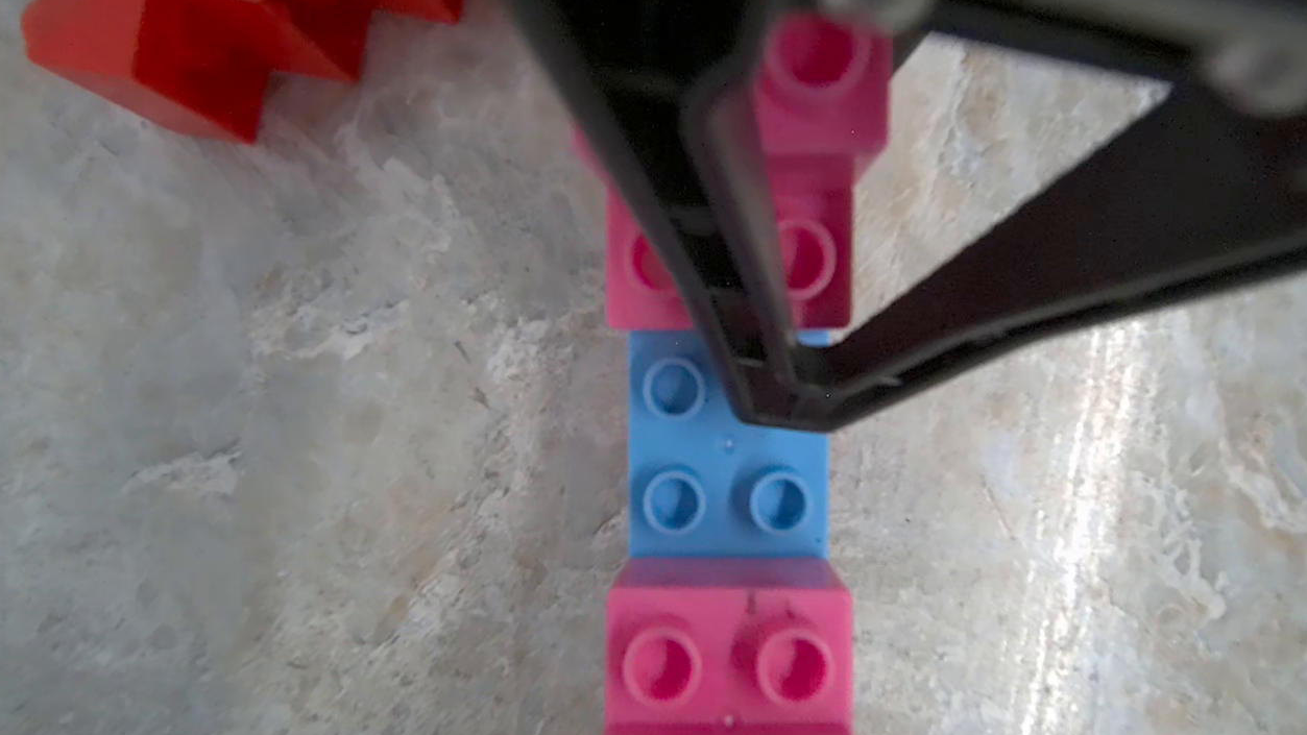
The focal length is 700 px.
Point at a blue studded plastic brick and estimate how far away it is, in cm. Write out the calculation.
Position in the image: (725, 479)
Edges: (629, 444), (827, 444)
Span in the image = 827 - 629 = 198 px
Real span: about 3.1 cm
Distance from the camera = focal length * real span / span in the image = 700 * 3.1 / 198 = 11.0 cm
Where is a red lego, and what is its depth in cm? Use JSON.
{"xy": [106, 27], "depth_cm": 12.0}
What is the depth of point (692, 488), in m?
0.107
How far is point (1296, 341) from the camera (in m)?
0.148
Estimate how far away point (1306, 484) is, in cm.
14.7
